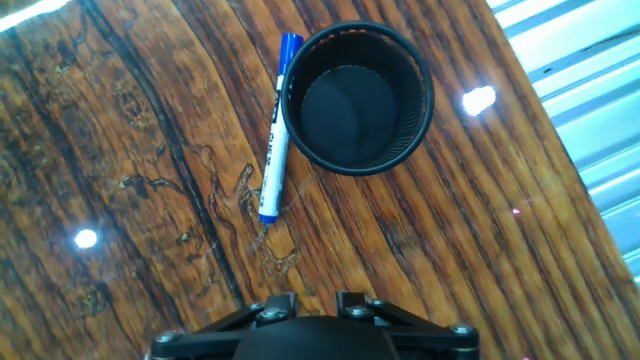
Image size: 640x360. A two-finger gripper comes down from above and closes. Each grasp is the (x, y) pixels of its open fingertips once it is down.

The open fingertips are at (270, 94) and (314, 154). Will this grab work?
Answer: No

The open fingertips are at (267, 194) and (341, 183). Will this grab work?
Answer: No

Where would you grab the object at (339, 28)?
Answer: [[373, 83], [436, 49]]

